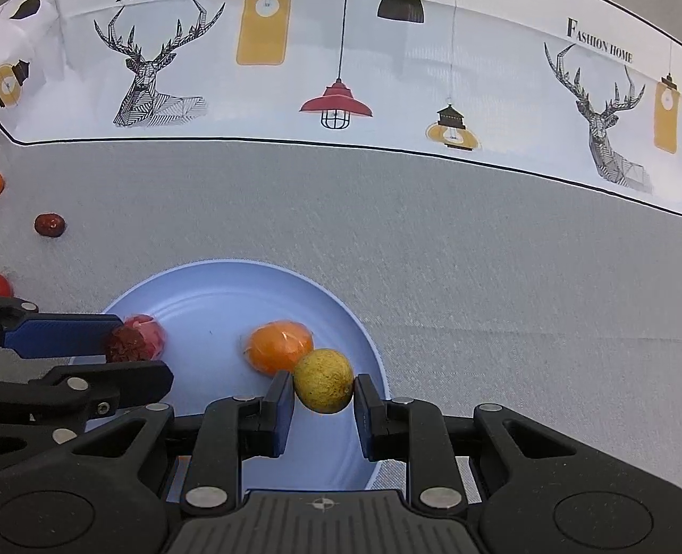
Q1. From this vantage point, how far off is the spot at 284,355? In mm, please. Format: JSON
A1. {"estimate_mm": 228}

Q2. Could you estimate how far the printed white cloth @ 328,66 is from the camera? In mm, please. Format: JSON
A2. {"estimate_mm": 443}

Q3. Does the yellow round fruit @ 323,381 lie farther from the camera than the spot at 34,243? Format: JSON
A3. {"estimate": false}

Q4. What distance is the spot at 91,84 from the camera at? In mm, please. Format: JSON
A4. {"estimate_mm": 439}

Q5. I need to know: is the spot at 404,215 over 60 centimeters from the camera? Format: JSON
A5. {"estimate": false}

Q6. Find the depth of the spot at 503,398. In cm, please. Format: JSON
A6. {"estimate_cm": 25.1}

